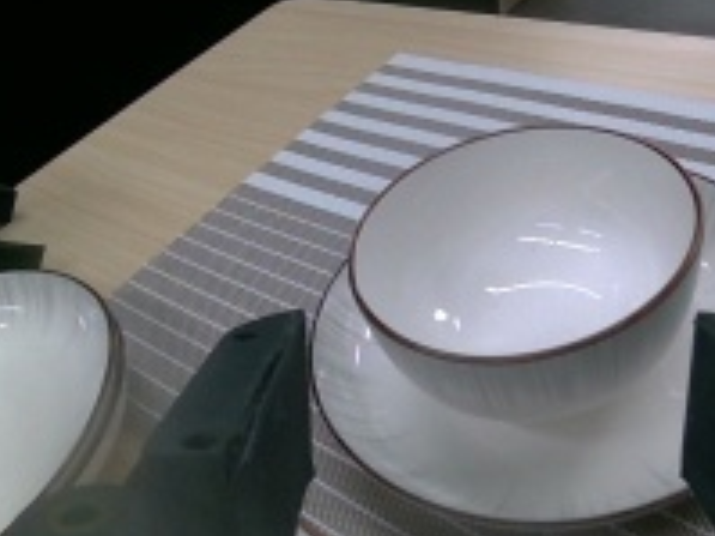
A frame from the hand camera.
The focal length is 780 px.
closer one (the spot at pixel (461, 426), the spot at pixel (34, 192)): spot at pixel (461, 426)
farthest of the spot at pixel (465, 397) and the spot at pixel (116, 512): spot at pixel (465, 397)
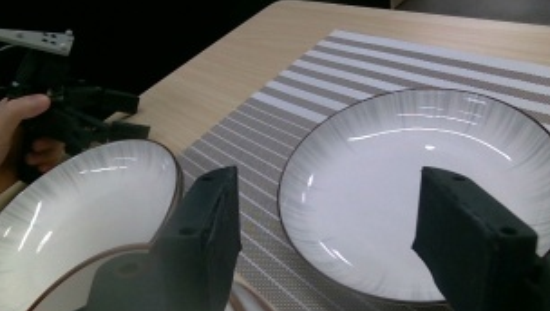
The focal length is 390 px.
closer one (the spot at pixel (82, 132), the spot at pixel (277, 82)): spot at pixel (82, 132)
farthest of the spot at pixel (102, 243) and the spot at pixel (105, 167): spot at pixel (105, 167)
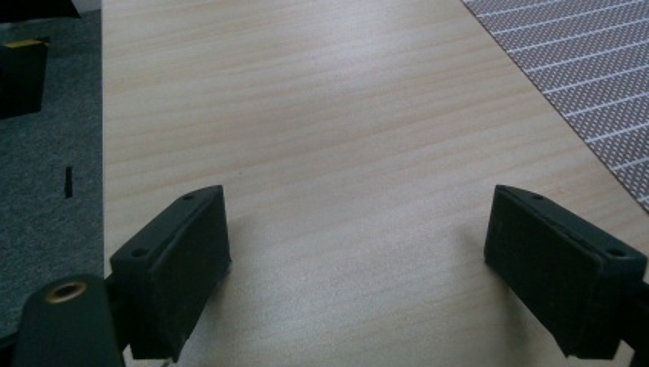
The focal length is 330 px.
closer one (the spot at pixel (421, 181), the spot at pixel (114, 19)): spot at pixel (421, 181)
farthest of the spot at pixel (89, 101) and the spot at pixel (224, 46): spot at pixel (89, 101)
